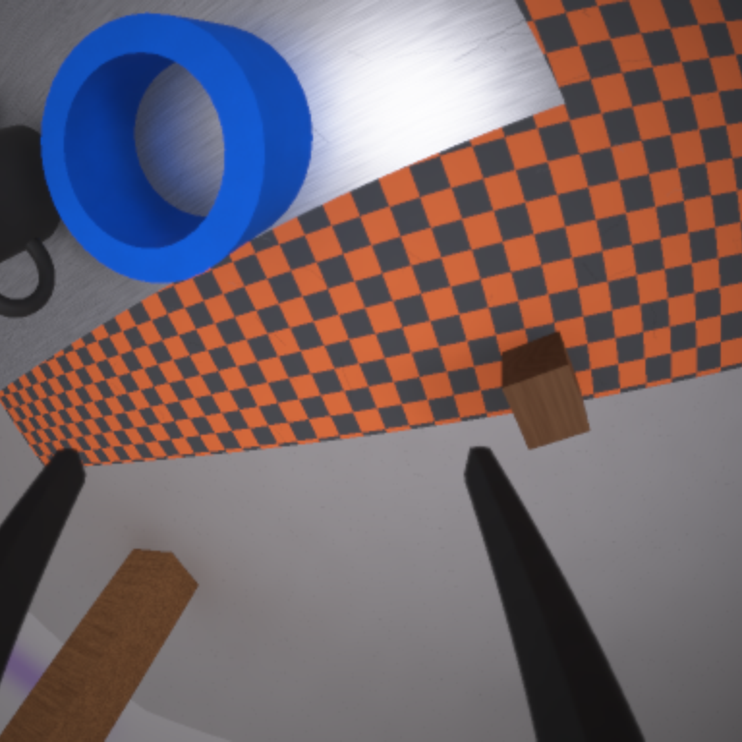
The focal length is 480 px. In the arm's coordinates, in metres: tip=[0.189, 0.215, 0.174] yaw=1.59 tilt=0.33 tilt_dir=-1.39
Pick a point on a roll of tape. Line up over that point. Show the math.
Roll of tape: pixel (111, 165)
Spot straight below the gripper: (390, 254)
Offset right in the picture ~ -0.122 m
Offset up in the picture ~ 0.043 m
Picture right, in the arm's axes = (cos(yaw), sin(yaw)) = (cos(1.59), sin(1.59)) = (-0.019, 1.000)
Picture up, in the arm's axes = (-sin(yaw), cos(yaw)) = (-1.000, -0.019)
Move = offset right * picture right + offset up * picture up = -0.122 * (-0.019, 1.000) + 0.043 * (-1.000, -0.019) = (-0.041, -0.123) m
Goal = tip + move = (0.189, 0.215) + (-0.041, -0.123) = (0.148, 0.092) m
Length of the move = sqrt((-0.041)**2 + (-0.123)**2) = 0.130 m
Lined up before moving (within 0.02 m)? 0.130 >= 0.02, so no
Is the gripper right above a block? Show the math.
Block: pixel (543, 391)
Spot straight below the gripper: (390, 254)
Offset right in the picture ~ 0.070 m
Offset up in the picture ~ -0.037 m
Picture right, in the arm's axes = (cos(yaw), sin(yaw)) = (cos(1.59), sin(1.59)) = (-0.019, 1.000)
Picture up, in the arm's axes = (-sin(yaw), cos(yaw)) = (-1.000, -0.019)
Move = offset right * picture right + offset up * picture up = 0.070 * (-0.019, 1.000) + (-0.037) * (-1.000, -0.019) = (0.036, 0.071) m
Goal = tip + move = (0.189, 0.215) + (0.036, 0.071) = (0.225, 0.286) m
Length of the move = sqrt(0.036**2 + 0.071**2) = 0.080 m
Lined up (within 0.02 m)? 0.080 >= 0.02, so no
